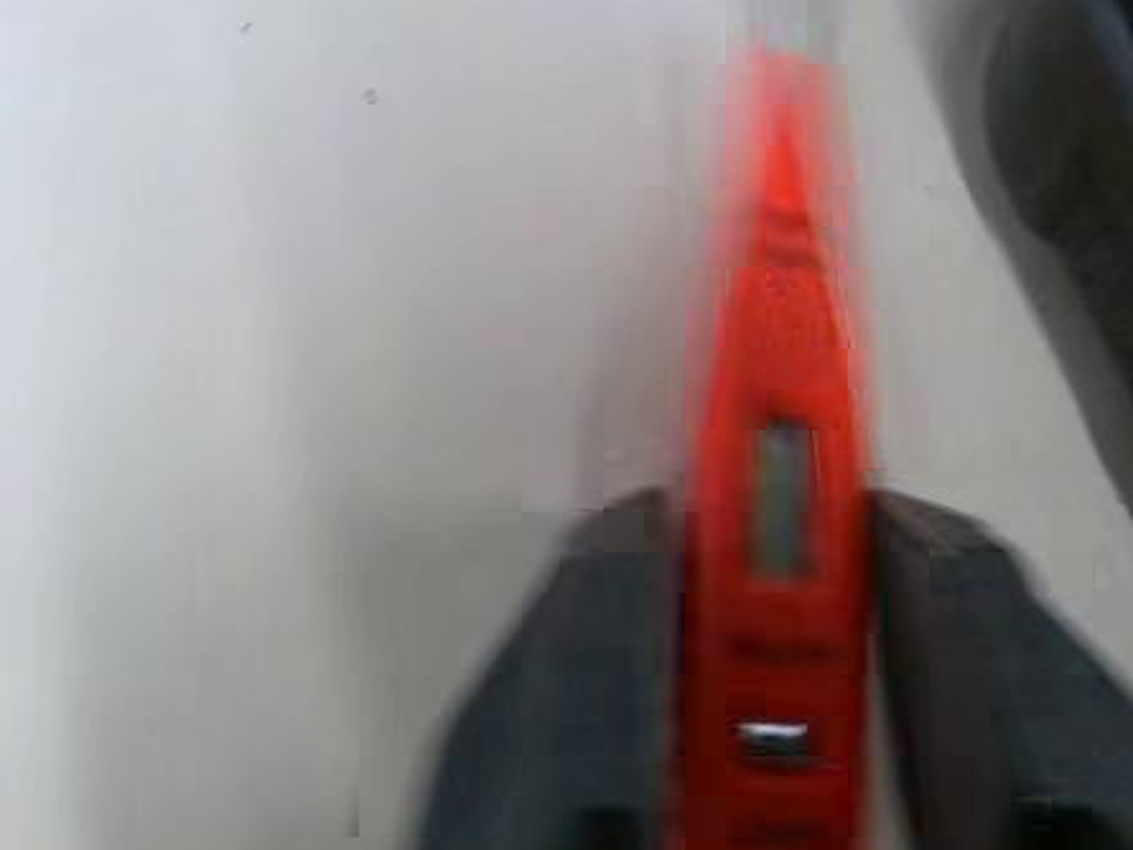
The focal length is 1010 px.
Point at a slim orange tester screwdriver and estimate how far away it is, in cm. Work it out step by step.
Location: (772, 601)
Edge pixels: (685, 535), (868, 543)
Apparent size = sqrt((868 - 685)^2 + (543 - 535)^2) = 183 px
True size ≈ 1.7 cm
Depth = focal length * true size / apparent size = 1010 * 1.7 / 183 = 9.4 cm
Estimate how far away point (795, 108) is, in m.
0.112
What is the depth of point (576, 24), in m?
0.126
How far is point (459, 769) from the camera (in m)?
0.065
